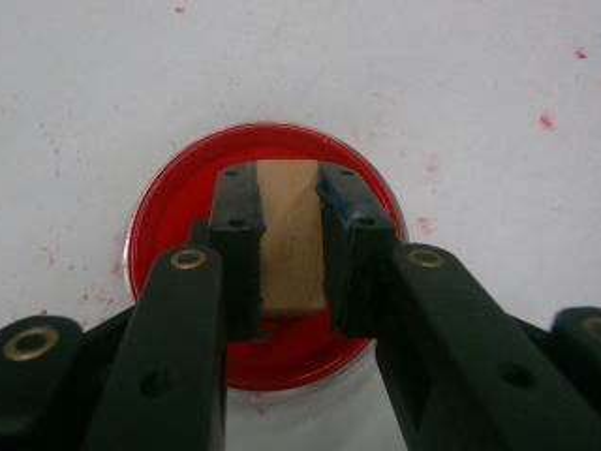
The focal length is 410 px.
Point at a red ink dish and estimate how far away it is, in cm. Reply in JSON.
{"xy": [305, 352], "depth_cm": 10.6}
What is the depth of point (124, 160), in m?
0.139
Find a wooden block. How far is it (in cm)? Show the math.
Pixel: (290, 248)
Endpoints: (287, 161), (294, 317)
Apparent size = √((294 − 287)² + (317 − 161)²) = 156 px
Actual size ≈ 4.0 cm
Distance from the camera = focal length × actual size ÷ apparent size = 410 × 4.0 ÷ 156 = 10.5 cm
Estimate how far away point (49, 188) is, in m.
0.138
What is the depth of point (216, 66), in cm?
14.7
